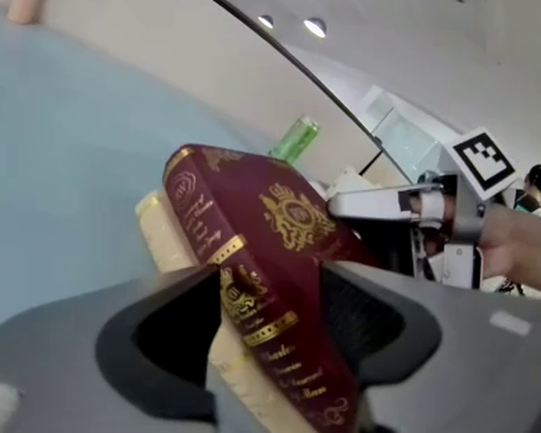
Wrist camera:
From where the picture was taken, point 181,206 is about 13.9cm away.
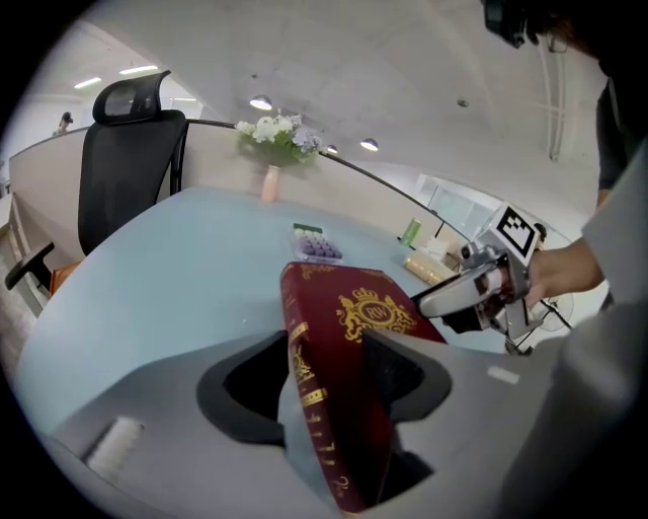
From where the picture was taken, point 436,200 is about 444.4cm away.
